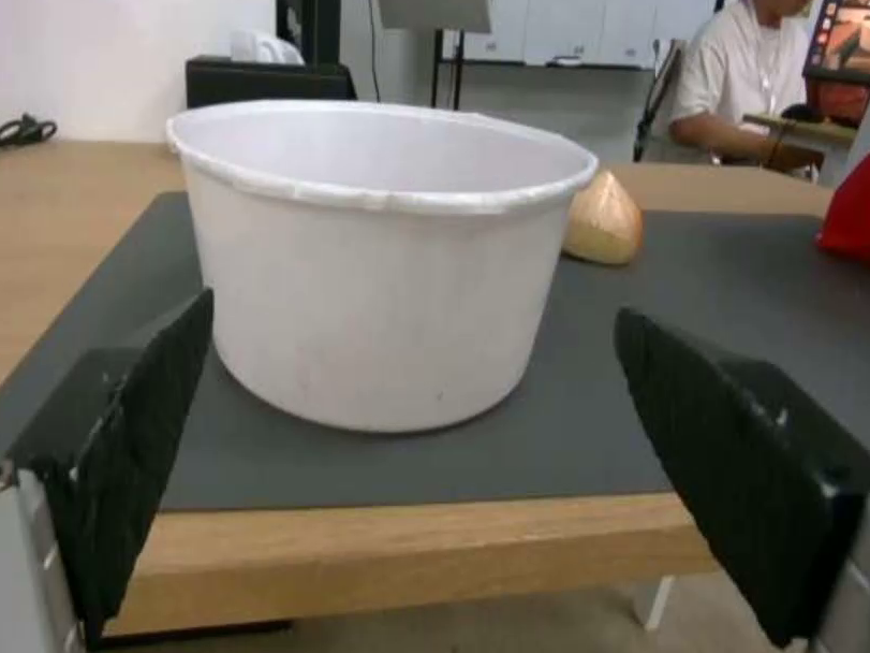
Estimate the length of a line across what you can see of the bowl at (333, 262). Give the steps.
Physical size ~ 17.7 cm
Edges: (197, 249), (549, 285)
Size in pixels = sqrt((549 - 197)**2 + (285 - 249)**2) = 354 px
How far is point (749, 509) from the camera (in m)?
0.09
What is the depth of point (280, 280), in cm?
23.0
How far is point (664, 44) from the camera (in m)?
2.98
